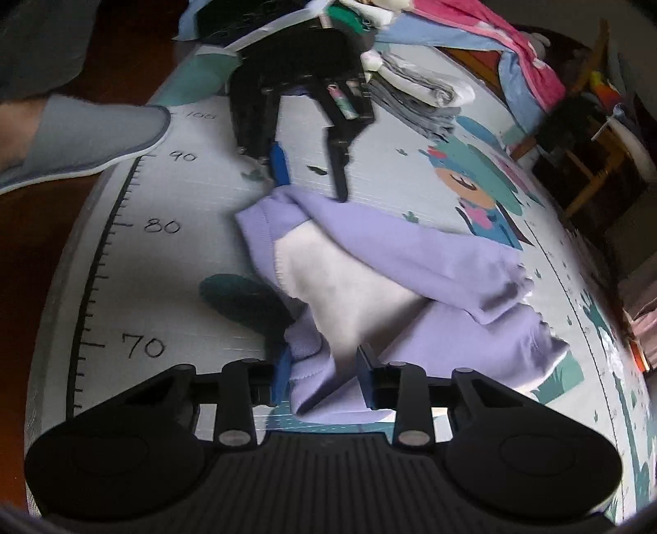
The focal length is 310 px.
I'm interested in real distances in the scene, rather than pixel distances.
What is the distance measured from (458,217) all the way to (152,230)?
1.340ft

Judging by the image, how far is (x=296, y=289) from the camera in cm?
22.7

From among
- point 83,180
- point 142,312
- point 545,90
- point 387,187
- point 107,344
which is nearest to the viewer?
point 107,344

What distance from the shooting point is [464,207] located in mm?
469

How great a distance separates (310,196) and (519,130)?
126.1 centimetres

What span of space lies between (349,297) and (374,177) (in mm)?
216

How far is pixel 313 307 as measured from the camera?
225 mm

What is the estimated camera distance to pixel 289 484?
0.145 feet

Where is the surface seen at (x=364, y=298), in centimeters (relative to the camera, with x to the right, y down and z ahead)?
(3.2, 1.6, 24.9)

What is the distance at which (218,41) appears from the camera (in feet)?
0.538

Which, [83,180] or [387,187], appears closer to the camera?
[83,180]

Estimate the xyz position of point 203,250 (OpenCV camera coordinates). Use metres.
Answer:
(-0.093, -0.022, 0.221)

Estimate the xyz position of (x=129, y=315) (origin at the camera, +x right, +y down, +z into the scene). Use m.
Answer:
(-0.128, 0.024, 0.169)

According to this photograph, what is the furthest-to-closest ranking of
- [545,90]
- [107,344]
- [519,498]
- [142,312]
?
[545,90]
[142,312]
[107,344]
[519,498]

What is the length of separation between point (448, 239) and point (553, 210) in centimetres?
96.5

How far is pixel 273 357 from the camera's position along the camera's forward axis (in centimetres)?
19.7

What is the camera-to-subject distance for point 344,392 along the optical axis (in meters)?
0.165

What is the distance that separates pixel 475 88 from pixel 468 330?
3.348 ft

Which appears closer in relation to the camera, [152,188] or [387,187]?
[152,188]

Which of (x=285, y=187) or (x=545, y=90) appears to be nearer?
(x=285, y=187)

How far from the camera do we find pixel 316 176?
0.335m

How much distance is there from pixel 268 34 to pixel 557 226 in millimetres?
1021

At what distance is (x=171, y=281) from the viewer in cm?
19.6
